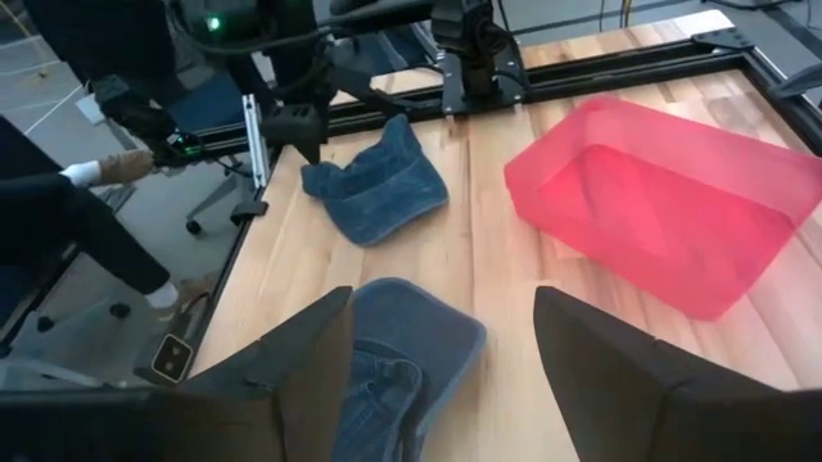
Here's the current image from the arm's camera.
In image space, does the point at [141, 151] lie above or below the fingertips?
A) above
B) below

A)

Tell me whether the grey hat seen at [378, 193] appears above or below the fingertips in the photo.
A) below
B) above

B)

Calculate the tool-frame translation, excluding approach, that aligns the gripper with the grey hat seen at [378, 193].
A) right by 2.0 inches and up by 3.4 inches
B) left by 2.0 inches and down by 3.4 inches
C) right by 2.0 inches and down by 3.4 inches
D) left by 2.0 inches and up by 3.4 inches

B)

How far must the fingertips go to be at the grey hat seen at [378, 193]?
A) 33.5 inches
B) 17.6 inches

B)

